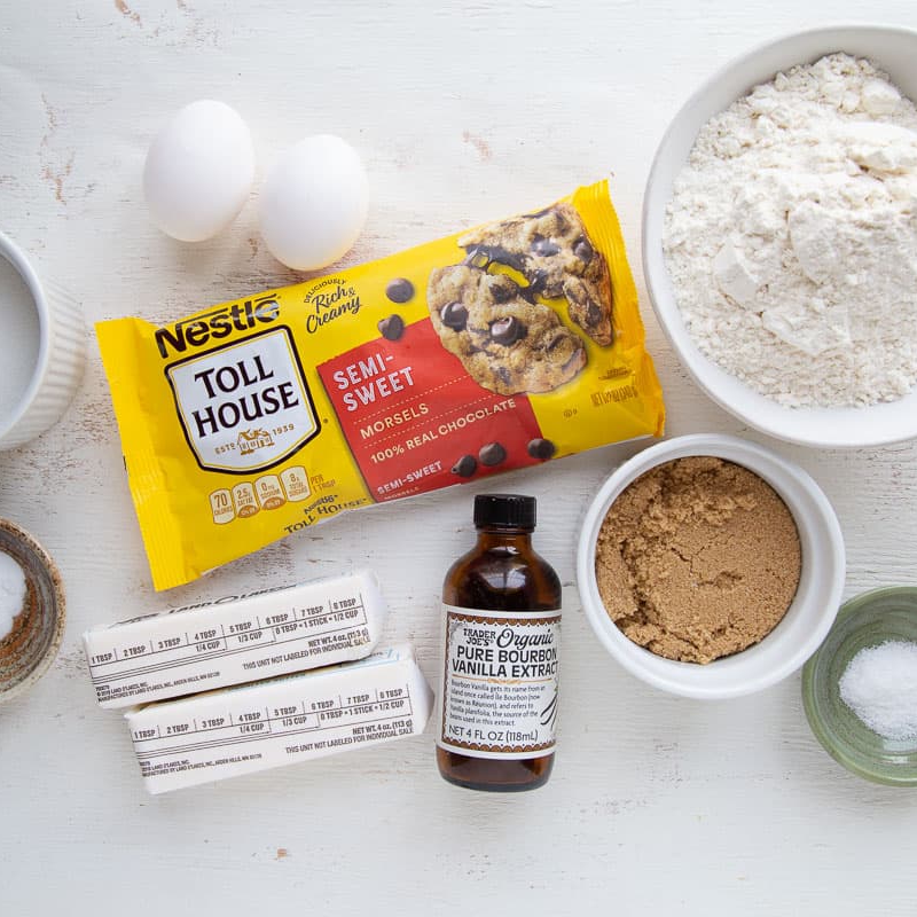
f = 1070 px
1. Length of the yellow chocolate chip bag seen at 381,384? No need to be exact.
22 cm or so.
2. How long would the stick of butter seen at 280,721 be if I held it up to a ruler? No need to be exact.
Probably 12 cm.
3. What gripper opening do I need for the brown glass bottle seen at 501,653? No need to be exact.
Roughly 4 cm.
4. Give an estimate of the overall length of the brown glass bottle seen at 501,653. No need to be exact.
Maybe 12 cm.
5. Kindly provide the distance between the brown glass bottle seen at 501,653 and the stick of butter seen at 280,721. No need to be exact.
I'd say 9 cm.
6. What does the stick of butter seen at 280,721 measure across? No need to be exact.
Around 3 cm, I'd say.
